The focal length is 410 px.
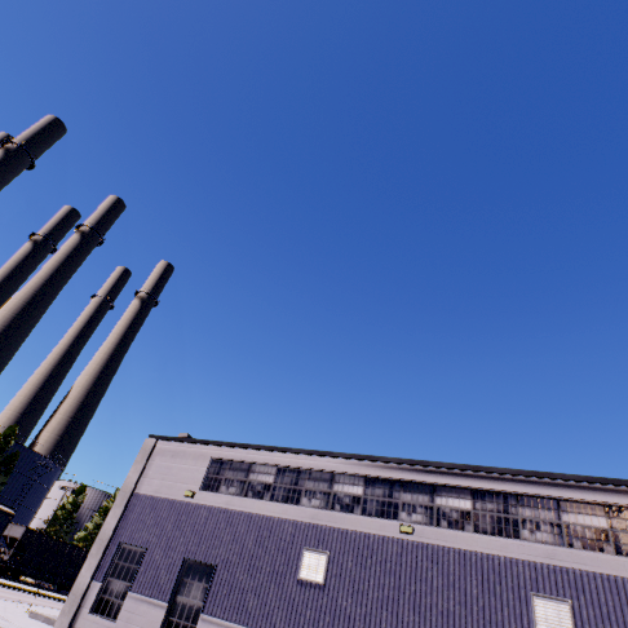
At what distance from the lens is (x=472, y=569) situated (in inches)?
537

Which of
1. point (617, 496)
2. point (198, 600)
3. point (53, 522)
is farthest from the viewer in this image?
point (53, 522)

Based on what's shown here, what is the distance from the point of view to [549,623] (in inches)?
483

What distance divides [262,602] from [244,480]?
4579mm

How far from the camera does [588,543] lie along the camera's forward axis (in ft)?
43.4

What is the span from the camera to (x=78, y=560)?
46069 millimetres

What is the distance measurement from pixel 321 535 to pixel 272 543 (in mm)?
1961

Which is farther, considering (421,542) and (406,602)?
(421,542)

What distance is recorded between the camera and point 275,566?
15.5m

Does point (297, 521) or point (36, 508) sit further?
point (36, 508)

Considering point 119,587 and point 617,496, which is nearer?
point 617,496

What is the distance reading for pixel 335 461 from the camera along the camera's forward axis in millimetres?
17321

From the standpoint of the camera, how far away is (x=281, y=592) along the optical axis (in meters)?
14.9

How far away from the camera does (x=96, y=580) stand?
1731 centimetres

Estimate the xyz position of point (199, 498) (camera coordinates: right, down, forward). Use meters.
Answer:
(-5.03, 8.03, 18.26)

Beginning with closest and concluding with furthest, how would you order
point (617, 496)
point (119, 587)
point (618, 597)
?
point (618, 597)
point (617, 496)
point (119, 587)

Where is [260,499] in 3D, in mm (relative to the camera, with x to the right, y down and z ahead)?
(-2277, 7710, 17496)

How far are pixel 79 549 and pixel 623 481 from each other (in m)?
52.6

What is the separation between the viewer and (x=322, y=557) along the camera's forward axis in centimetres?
1520

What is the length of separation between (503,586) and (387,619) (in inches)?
146

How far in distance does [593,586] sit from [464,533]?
3.54 meters

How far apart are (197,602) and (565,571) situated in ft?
41.0

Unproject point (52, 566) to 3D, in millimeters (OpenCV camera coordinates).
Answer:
(-27204, 26204, 43358)
